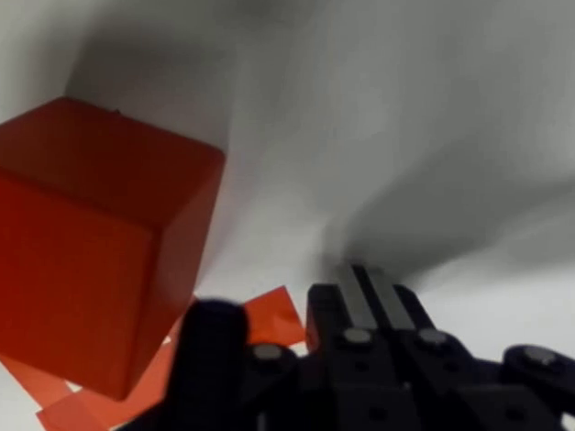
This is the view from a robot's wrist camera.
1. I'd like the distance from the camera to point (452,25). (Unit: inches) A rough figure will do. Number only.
6
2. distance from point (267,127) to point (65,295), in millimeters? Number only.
66
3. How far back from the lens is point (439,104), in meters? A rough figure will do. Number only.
0.15
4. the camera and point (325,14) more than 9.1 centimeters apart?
Yep
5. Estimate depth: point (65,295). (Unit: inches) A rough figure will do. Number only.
5
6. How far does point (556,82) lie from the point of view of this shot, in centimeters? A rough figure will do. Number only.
14
